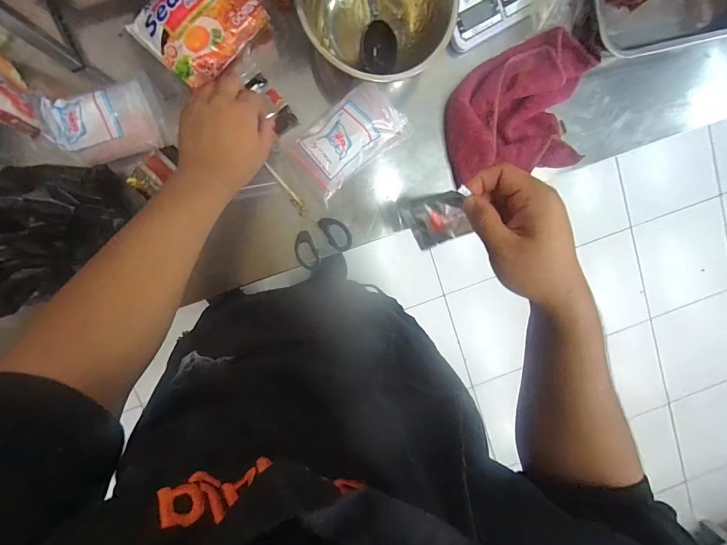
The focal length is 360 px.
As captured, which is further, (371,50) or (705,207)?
(705,207)

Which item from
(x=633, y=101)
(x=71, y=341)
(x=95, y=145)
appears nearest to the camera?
(x=71, y=341)

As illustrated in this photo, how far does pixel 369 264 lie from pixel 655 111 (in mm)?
1001

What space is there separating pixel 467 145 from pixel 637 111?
0.252 m

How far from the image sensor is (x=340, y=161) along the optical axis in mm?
428

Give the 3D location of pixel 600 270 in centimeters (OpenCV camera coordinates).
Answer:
(118.0, -1.1, 178.7)

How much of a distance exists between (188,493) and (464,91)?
1.609 feet

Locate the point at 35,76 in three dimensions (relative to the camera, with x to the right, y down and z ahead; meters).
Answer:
(-0.402, -0.240, 0.439)

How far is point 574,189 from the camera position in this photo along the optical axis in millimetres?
1569

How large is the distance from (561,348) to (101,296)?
36.9 cm

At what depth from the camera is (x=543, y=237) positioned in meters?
0.266

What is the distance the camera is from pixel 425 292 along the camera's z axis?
1413 millimetres

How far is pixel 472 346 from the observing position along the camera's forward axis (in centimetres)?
143.4

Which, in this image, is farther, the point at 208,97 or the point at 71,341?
the point at 208,97

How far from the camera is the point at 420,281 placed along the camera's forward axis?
4.625ft

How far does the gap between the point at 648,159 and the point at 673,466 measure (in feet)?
4.545

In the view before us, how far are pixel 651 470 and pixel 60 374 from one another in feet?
7.746

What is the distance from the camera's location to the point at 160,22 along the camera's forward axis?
394mm

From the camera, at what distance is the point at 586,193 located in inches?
59.95

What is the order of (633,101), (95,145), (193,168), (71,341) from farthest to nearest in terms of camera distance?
(633,101), (95,145), (193,168), (71,341)

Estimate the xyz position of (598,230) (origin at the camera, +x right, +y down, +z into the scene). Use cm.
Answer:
(99.8, -17.9, 152.4)

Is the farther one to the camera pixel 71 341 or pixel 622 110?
pixel 622 110

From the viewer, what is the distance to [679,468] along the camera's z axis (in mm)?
1628
